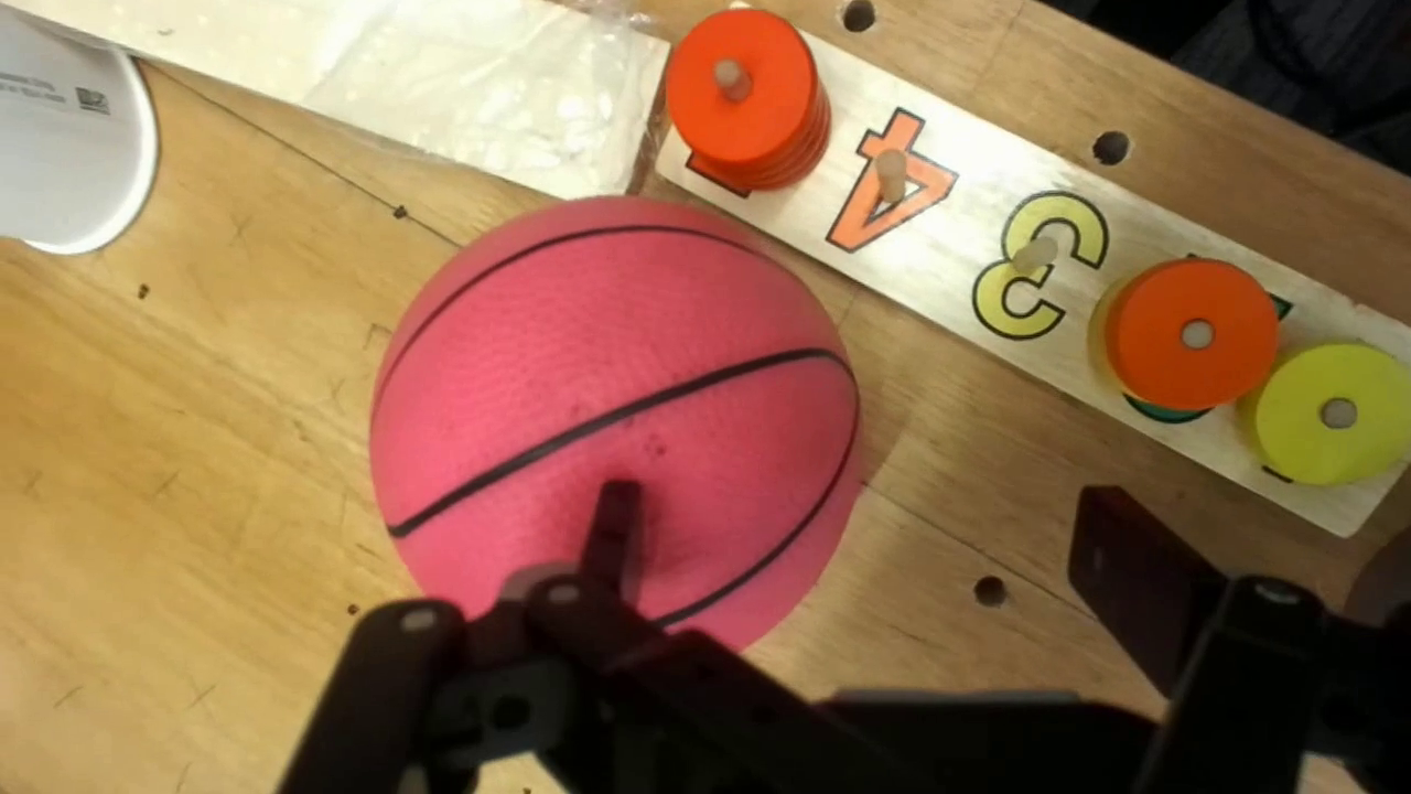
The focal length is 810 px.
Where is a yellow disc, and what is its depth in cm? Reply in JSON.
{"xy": [1323, 453], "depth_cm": 20.4}
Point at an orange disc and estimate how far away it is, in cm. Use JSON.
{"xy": [1170, 365], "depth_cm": 20.0}
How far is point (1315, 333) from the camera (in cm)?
21.0
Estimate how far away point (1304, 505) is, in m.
0.216
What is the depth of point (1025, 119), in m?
0.231
